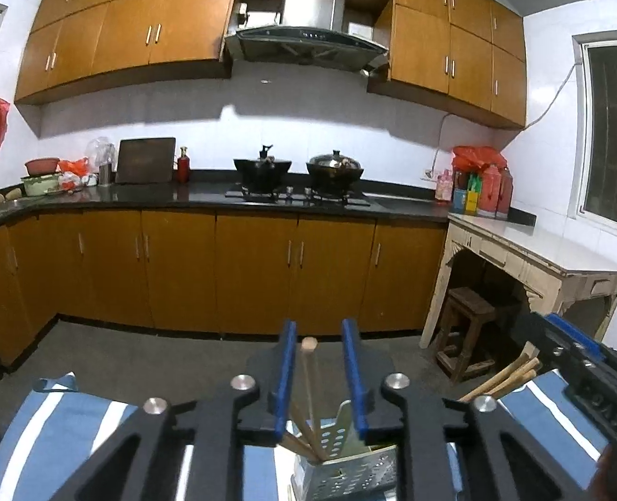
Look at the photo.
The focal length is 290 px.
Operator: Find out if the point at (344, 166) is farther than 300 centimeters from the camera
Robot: no
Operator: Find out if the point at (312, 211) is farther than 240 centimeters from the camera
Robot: no
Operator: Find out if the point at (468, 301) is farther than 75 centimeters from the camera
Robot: yes
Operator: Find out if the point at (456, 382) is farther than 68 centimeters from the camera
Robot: yes
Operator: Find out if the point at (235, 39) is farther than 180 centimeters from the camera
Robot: no
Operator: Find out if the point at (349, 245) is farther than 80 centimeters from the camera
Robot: yes
